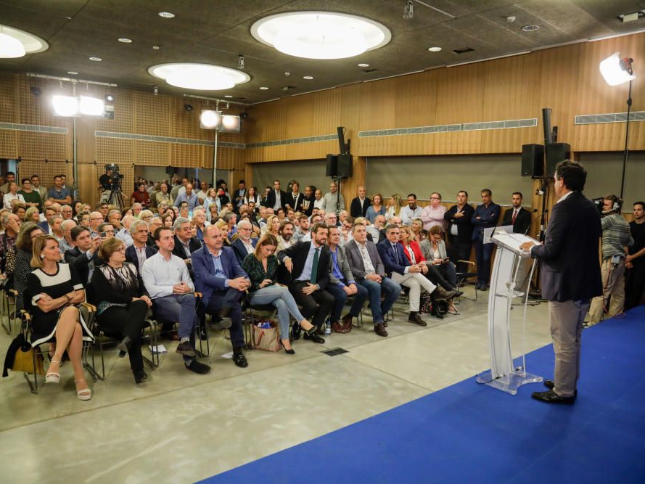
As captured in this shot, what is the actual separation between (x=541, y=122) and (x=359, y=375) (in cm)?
627

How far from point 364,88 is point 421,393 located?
8868 millimetres

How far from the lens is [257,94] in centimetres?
1337

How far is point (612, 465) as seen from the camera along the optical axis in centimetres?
288

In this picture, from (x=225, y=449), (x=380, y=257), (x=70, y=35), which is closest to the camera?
(x=225, y=449)

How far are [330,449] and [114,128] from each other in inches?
497

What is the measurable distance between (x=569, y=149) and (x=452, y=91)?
272cm

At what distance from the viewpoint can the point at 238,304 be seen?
4.81 m

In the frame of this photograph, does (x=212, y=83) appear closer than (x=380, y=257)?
No

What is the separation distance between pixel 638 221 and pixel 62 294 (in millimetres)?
7674

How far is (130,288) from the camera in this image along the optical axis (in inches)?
174

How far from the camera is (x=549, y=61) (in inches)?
324

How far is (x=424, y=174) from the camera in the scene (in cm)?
1047

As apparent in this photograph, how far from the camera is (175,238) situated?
5.87 m

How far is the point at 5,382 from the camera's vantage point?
4119 millimetres

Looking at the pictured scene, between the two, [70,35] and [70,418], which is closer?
[70,418]

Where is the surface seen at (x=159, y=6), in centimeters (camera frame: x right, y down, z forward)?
(-232, -335, 695)

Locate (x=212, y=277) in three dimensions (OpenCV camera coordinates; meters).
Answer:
(-1.09, 0.35, 4.82)

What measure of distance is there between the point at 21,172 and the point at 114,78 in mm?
3316

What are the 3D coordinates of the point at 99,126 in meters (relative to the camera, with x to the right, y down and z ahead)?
(-6.02, -3.11, 13.19)

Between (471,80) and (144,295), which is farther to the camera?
(471,80)

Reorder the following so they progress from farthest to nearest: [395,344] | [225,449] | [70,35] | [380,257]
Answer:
[70,35] > [380,257] > [395,344] > [225,449]

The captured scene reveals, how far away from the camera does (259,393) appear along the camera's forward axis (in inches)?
158
